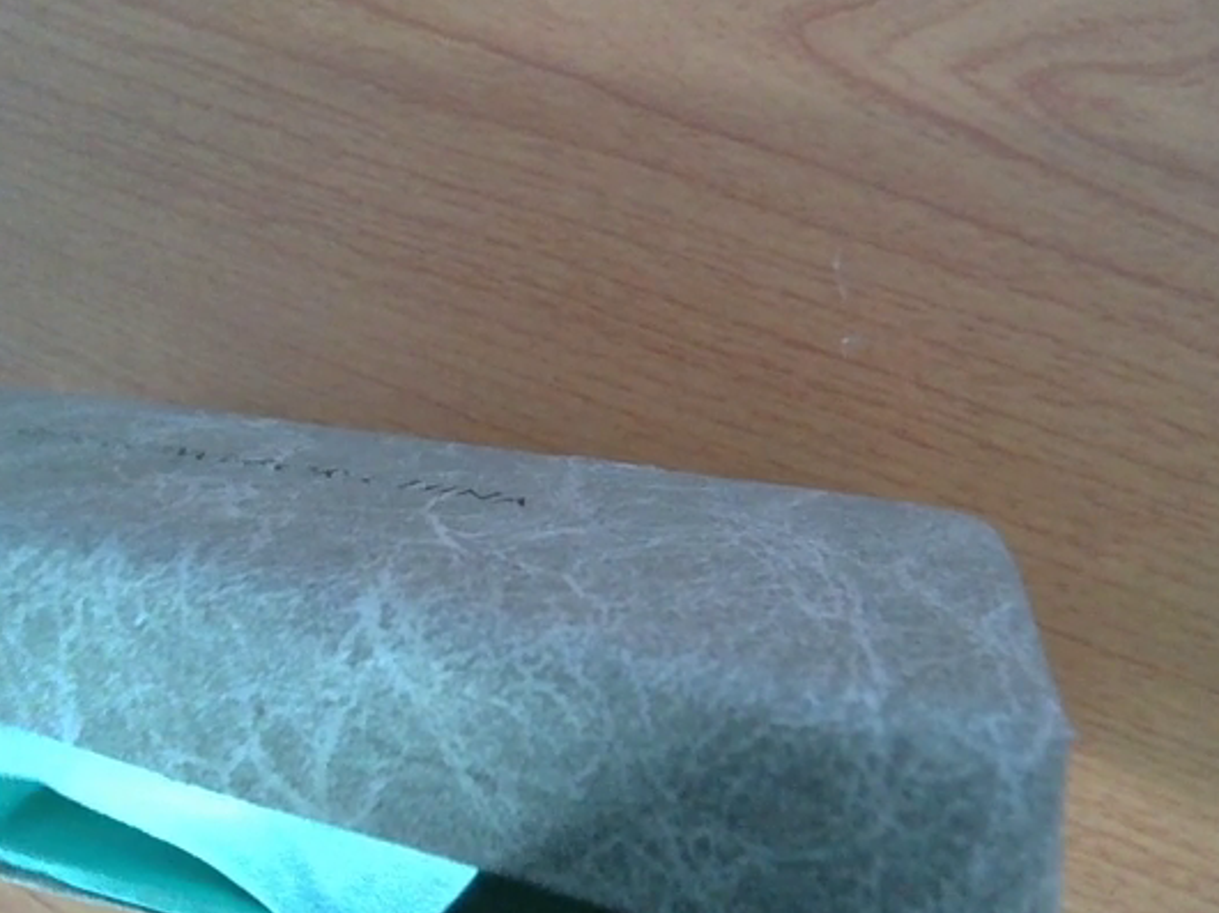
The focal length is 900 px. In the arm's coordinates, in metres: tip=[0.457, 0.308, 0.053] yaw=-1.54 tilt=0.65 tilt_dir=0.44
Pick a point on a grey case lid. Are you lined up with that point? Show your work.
Grey case lid: pixel (753, 718)
Where the gripper would land if lowered vertically: (729, 684)
Offset right in the picture ≈ 0.018 m
Offset up in the picture ≈ 0.010 m (measured parallel to the ground, though from here the point appears below the landing spot)
Picture right, in the arm's axes = (cos(yaw), sin(yaw)) = (cos(-1.54), sin(-1.54)) = (0.031, -1.000)
Picture up, in the arm's axes = (-sin(yaw), cos(yaw)) = (1.000, 0.031)
Move = offset right × picture right + offset up × picture up = 0.018 × (0.031, -1.000) + 0.010 × (1.000, 0.031) = (0.011, -0.018) m
Target = tip + move = (0.457, 0.308) + (0.011, -0.018) = (0.468, 0.290) m
Distance to move = √(0.011² + (-0.018)²) = 0.021 m
Lined up (within 0.02 m)? 0.021 ≥ 0.02, so no
